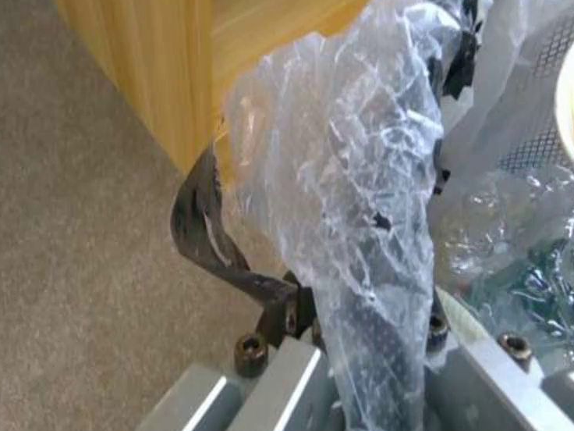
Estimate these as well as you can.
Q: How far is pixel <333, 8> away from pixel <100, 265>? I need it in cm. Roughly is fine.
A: ~42 cm
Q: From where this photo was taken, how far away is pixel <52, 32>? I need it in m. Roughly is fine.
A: 0.65 m or so.
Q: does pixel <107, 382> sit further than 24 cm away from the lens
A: Yes
